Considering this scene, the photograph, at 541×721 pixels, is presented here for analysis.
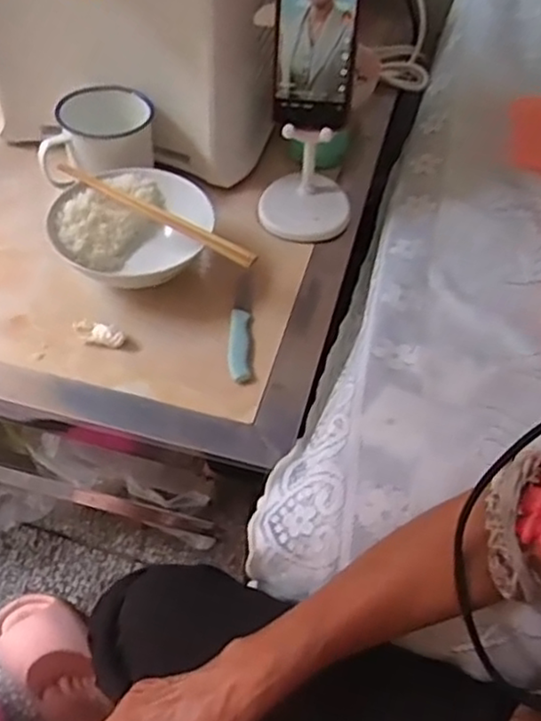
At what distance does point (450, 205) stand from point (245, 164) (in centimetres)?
23.1

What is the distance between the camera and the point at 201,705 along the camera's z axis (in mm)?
416

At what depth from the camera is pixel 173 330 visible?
654mm

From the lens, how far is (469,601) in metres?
0.46

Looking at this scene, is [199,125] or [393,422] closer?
[393,422]

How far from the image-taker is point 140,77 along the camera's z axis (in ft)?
2.41

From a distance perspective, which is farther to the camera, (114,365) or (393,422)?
(114,365)

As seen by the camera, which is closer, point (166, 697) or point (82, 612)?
point (166, 697)

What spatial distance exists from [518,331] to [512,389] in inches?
3.64

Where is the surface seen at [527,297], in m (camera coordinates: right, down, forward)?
(0.254, -0.061, 0.690)

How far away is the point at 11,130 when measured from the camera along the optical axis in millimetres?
805

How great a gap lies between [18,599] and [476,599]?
737 millimetres

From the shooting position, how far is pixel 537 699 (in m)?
0.52

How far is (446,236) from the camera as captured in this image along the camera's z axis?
0.74 metres

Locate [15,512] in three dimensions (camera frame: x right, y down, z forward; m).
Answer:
(-0.385, 0.230, 1.019)

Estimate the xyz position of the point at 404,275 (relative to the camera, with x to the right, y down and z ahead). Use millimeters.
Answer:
(134, -84, 699)

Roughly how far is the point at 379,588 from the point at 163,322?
1.091 ft

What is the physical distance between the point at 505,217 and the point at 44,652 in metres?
0.78

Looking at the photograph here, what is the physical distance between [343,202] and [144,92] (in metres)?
0.24

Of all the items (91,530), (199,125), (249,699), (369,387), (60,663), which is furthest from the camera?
(91,530)

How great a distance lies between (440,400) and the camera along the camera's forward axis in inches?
22.62

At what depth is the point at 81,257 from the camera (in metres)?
0.65

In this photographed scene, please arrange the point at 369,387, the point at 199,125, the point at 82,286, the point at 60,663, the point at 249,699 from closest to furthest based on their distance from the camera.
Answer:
1. the point at 249,699
2. the point at 369,387
3. the point at 82,286
4. the point at 199,125
5. the point at 60,663
